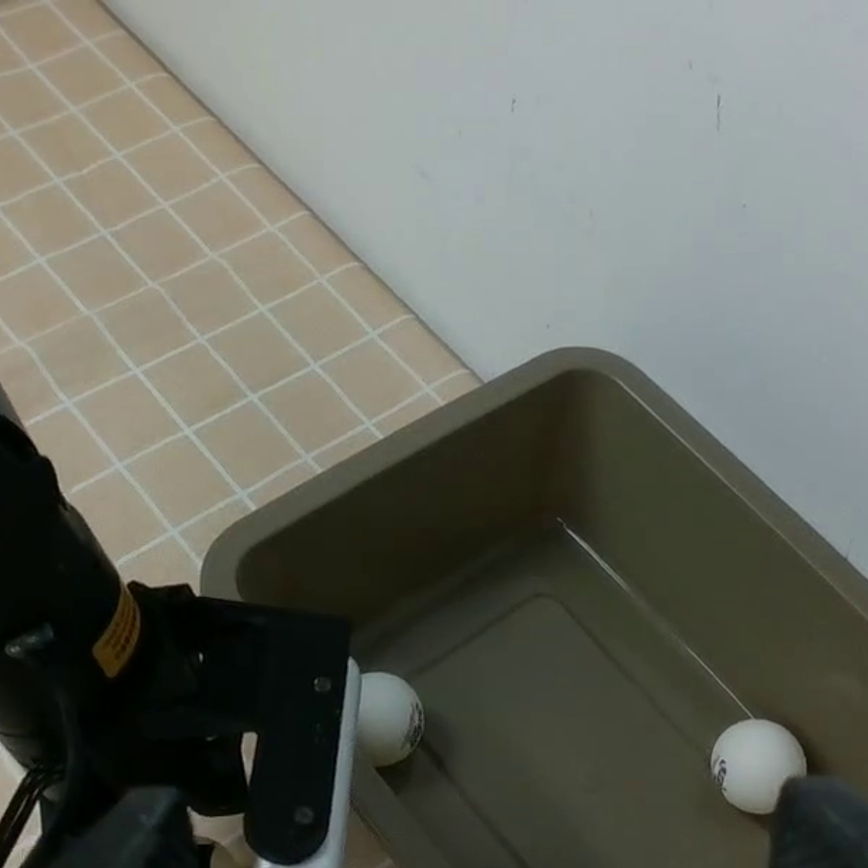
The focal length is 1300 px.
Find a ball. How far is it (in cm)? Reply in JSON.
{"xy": [756, 755], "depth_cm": 55.7}
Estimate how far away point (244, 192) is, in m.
0.763
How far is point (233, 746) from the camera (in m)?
0.434
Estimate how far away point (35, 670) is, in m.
0.355
